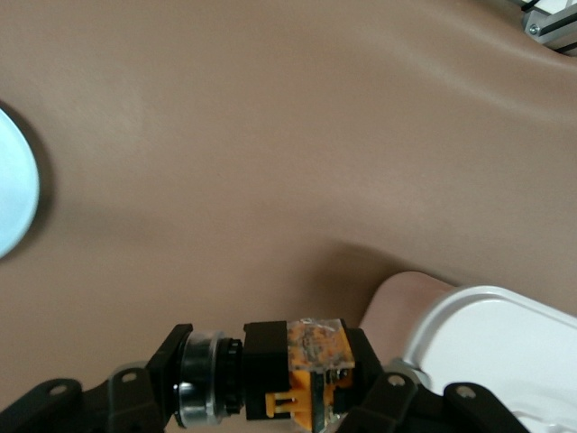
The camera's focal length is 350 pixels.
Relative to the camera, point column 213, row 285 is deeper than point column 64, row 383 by 29.3 centimetres.
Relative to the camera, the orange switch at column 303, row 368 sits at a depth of 12.1 centimetres.
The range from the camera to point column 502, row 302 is 28.3 centimetres.
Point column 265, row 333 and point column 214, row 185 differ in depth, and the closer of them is point column 265, row 333.
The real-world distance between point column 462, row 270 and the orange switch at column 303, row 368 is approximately 39.0 centimetres.
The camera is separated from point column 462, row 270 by 44.5 centimetres.
